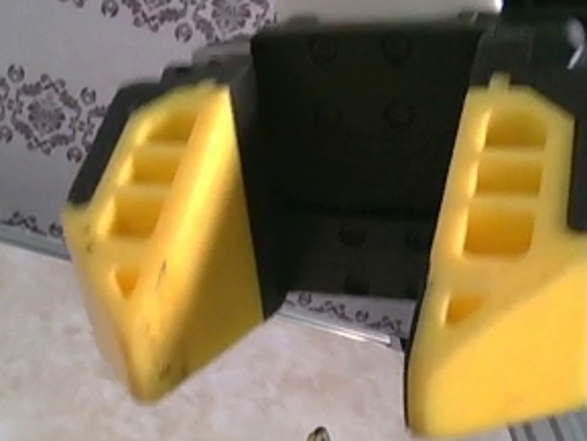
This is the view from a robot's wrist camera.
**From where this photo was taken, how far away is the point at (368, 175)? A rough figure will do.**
19 cm.

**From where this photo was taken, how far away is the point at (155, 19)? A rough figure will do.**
63 cm.

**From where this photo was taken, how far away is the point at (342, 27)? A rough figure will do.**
17 cm.

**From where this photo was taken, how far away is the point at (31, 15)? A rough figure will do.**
63 cm.

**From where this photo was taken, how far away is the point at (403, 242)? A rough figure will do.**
19 cm.

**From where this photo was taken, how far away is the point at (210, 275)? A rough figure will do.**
15 cm.

